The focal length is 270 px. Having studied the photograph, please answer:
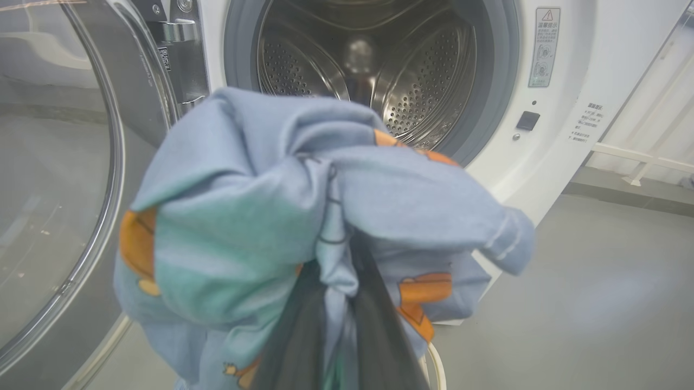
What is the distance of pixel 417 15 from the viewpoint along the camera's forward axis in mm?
328

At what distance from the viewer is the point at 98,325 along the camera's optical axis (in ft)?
0.523

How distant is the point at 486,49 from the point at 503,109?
0.073 m

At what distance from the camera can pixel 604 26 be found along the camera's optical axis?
24.9 cm

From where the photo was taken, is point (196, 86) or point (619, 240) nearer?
point (196, 86)

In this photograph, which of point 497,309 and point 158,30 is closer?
point 158,30

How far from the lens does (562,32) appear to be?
0.267 m

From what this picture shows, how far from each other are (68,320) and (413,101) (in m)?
0.409

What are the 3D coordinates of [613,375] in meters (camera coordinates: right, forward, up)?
(0.592, 0.534, -0.416)

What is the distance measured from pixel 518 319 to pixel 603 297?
343 millimetres

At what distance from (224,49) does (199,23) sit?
0.032 m

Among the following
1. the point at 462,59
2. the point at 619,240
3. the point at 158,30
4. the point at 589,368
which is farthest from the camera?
the point at 619,240

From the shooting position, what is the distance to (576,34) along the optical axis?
0.867ft

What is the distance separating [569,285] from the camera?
2.451 ft

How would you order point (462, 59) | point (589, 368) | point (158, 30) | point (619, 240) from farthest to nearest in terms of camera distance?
point (619, 240) → point (589, 368) → point (462, 59) → point (158, 30)

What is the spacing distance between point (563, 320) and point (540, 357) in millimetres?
158

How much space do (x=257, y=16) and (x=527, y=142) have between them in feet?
1.151

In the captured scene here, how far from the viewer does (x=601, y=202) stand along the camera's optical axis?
1238 mm

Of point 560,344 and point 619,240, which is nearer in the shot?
point 560,344

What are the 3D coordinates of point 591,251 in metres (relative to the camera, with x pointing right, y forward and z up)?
(0.873, 0.900, -0.227)

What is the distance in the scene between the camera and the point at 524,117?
1.055ft

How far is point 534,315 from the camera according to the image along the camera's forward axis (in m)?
0.644

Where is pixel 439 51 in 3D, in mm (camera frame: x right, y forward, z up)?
(122, 337, 174)
